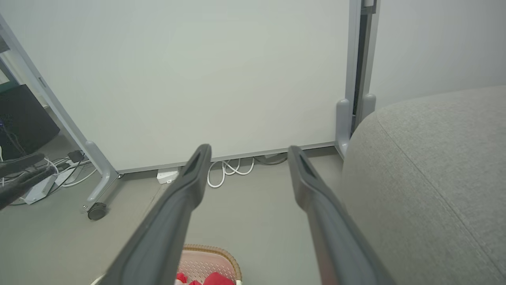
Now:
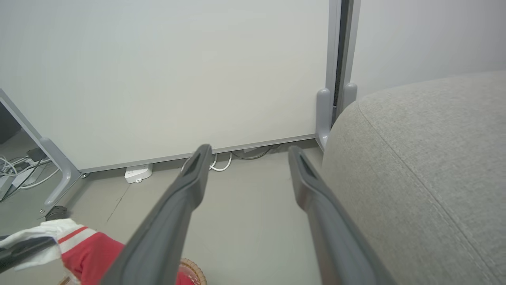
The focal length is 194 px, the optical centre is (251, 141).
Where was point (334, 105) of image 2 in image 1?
[353, 114]
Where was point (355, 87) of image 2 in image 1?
[373, 97]
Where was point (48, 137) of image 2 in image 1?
[92, 141]
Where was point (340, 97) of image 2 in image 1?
[359, 106]
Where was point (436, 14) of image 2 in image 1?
[452, 28]
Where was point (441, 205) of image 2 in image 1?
[445, 200]
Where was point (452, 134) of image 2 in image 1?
[457, 142]
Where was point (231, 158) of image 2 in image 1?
[254, 163]
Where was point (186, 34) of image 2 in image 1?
[219, 52]
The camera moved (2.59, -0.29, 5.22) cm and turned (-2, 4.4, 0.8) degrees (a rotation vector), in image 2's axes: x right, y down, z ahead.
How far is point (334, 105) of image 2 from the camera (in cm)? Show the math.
Match in image 1: (353, 114)
Lens distortion: small
With the camera's turn undone = (353, 114) rotated by (2, -4.4, -0.8) degrees = (335, 107)
Parallax in y = 107 - 105 = 2 px, too small to triangulate
Depth ≈ 62.1 cm
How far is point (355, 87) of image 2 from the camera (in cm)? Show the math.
Match in image 1: (373, 97)
Lens distortion: small
With the camera's turn undone = (373, 97) rotated by (2, -4.4, -0.8) degrees = (353, 90)
Parallax in y = 90 - 87 = 3 px, too small to triangulate
Depth ≈ 58.0 cm
